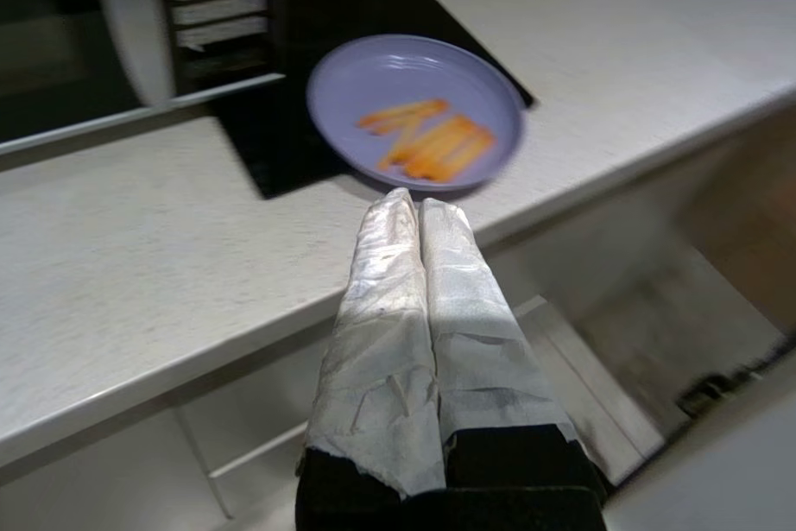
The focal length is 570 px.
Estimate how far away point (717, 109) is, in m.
0.595
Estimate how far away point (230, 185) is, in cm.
47.1
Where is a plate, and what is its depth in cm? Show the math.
Position in the image: (381, 72)
Edge pixels: (307, 85), (520, 139)
Size in the image = sqrt((520 - 307)**2 + (139 - 85)**2) = 220 px
True size ~ 19.7 cm
Depth = focal length * true size / size in the image = 570 * 19.7 / 220 = 51.0 cm
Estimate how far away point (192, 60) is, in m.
0.450
